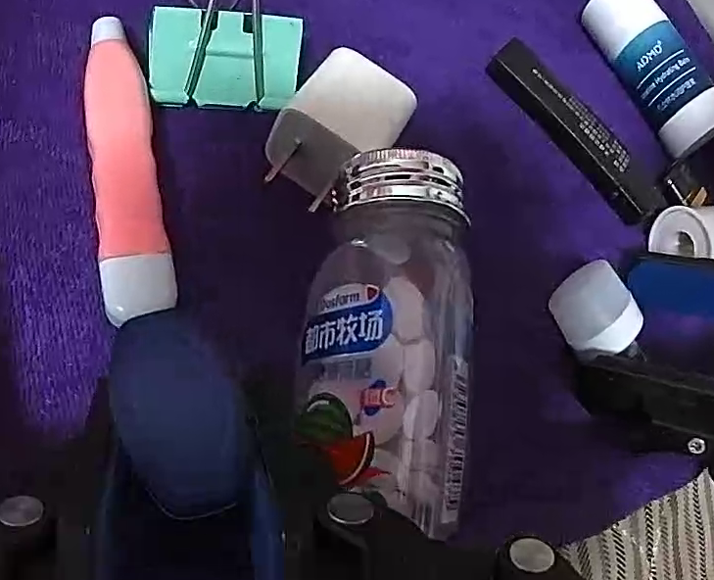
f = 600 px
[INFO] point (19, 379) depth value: 11.2 cm.
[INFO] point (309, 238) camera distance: 15.4 cm.
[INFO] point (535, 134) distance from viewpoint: 20.4 cm.
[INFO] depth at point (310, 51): 17.8 cm.
